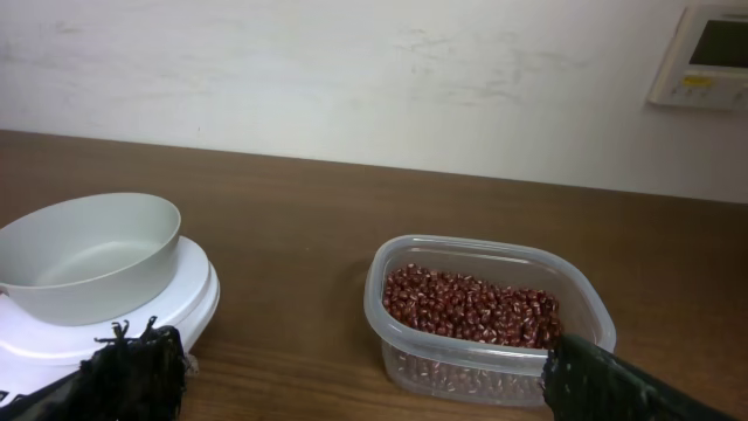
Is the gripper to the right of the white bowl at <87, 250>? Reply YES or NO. YES
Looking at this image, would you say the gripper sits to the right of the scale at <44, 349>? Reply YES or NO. YES
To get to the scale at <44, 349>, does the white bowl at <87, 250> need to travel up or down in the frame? down
